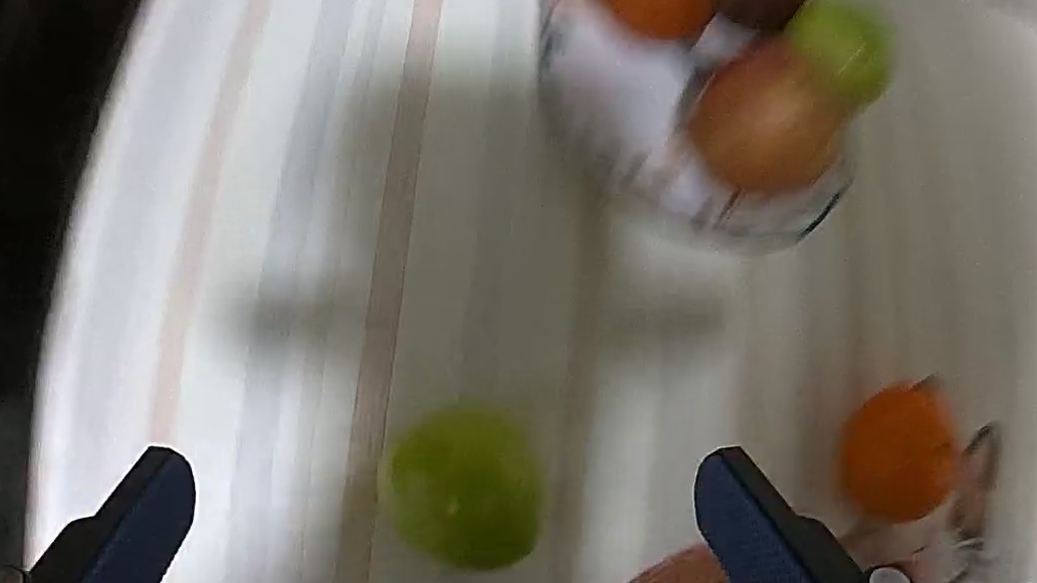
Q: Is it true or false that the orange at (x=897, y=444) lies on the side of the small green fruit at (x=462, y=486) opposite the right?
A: False
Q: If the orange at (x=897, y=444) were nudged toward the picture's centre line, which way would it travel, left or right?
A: Left
